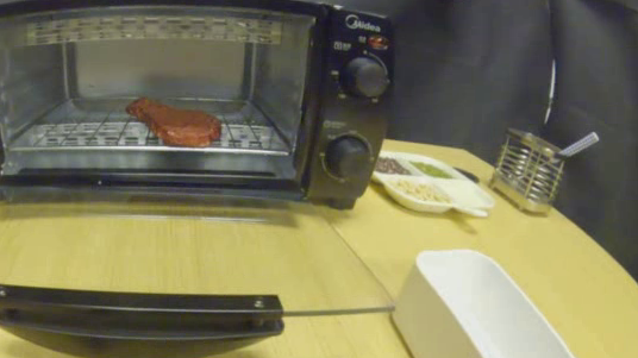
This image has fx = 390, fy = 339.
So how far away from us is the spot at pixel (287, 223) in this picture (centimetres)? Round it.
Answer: Roughly 32cm
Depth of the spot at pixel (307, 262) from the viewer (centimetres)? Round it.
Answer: Roughly 27cm
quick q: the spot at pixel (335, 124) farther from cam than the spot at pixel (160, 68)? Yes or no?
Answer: No
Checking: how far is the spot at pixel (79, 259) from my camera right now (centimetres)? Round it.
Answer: Roughly 21cm
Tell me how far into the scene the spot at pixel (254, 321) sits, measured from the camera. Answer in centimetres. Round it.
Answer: Roughly 15cm
